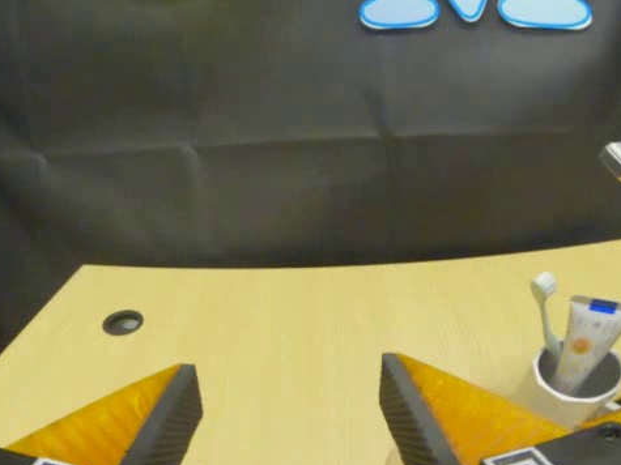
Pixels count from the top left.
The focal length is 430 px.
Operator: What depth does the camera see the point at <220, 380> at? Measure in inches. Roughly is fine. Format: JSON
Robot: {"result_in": 18}
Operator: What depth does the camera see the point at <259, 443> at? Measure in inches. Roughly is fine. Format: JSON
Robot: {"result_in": 15}
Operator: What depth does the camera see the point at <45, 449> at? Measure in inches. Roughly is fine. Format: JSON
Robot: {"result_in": 3}
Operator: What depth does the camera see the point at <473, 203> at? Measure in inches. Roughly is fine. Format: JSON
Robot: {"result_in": 29}
